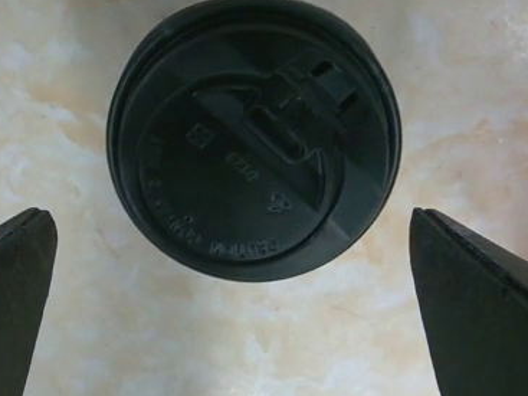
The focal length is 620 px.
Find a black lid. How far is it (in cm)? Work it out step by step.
Pixel: (256, 127)
Opposite edges: (108, 138), (400, 138)
Span in the image = 400 − 108 = 292 px
Real span ≈ 8.9 cm
Distance = focal length × real span / span in the image = 620 × 8.9 / 292 = 18.9 cm
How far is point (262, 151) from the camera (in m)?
0.178
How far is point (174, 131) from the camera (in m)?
0.177
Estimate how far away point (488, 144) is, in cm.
29.6
